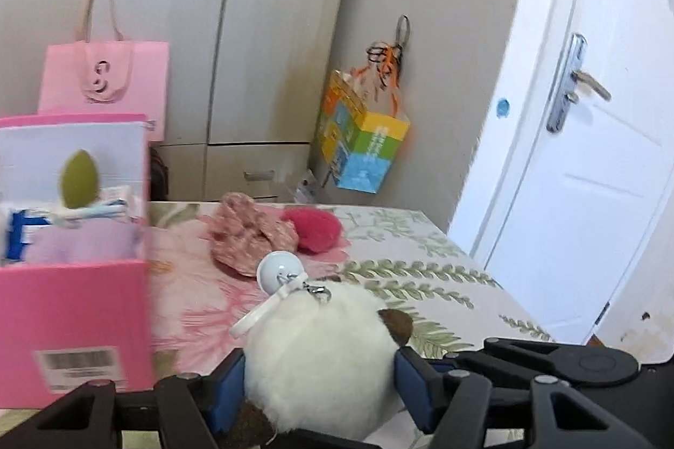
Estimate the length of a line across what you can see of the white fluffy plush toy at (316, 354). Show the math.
Real size: about 5.8 cm
Edge pixels: (243, 347), (393, 363)
Size in pixels = sqrt((393 - 243)^2 + (363 - 347)^2) = 151 px
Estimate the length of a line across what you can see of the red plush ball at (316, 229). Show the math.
Real size: about 5.4 cm
Edge pixels: (304, 206), (327, 251)
Size in pixels = sqrt((327 - 304)^2 + (251 - 206)^2) = 51 px
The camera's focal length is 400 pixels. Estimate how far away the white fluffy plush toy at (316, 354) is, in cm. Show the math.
Distance = focal length * real size / size in pixels = 400 * 5.8 / 151 = 15.4 cm
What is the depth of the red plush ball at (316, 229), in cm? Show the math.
Distance = focal length * real size / size in pixels = 400 * 5.4 / 51 = 42.4 cm
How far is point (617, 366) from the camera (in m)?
0.141
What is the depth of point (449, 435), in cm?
7.3
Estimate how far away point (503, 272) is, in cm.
88.5
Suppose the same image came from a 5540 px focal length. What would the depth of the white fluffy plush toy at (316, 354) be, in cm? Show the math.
Distance = focal length * real size / size in pixels = 5540 * 5.8 / 151 = 212.8 cm
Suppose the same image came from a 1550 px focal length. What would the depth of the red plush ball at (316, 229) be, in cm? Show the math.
Distance = focal length * real size / size in pixels = 1550 * 5.4 / 51 = 164.1 cm
